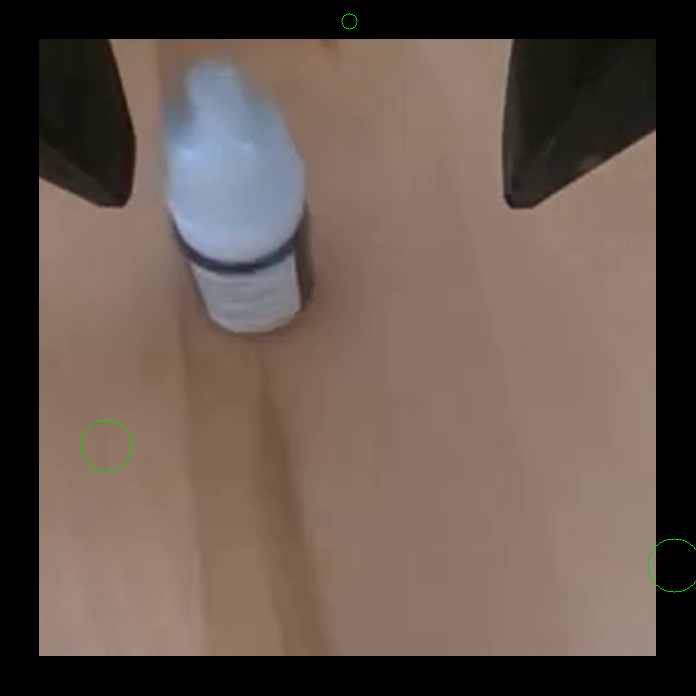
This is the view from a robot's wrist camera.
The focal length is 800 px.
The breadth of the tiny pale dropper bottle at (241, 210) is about 0.7 inches.
